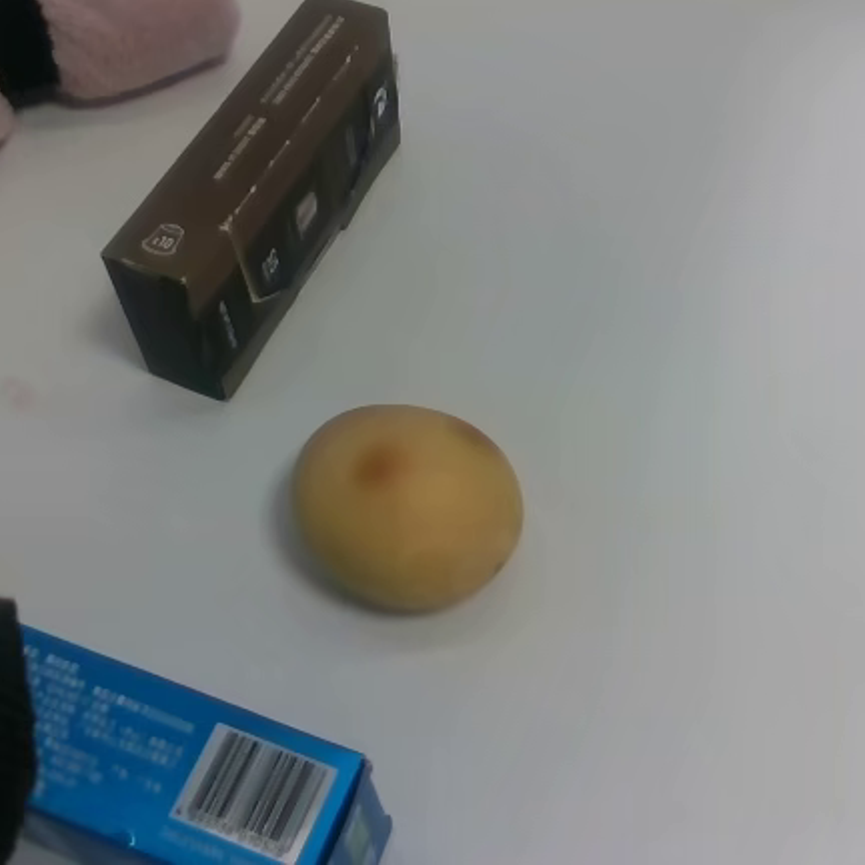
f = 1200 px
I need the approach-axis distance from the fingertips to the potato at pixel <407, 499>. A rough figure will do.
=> About 223 mm.
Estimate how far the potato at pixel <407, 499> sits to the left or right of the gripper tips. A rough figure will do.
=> From here, 22 mm left.
